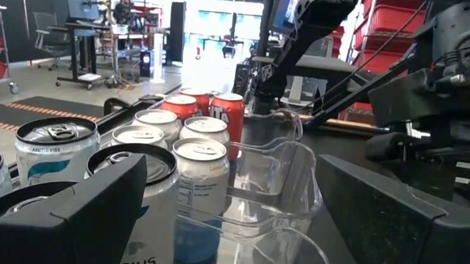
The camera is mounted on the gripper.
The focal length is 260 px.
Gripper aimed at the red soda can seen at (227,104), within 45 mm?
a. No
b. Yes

a.

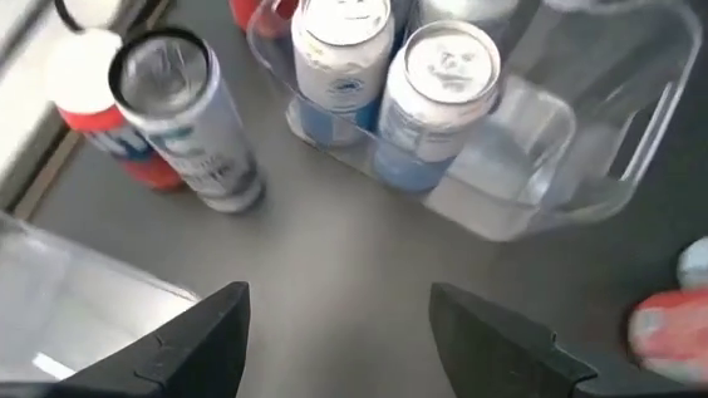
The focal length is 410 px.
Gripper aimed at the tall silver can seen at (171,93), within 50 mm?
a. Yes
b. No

b.

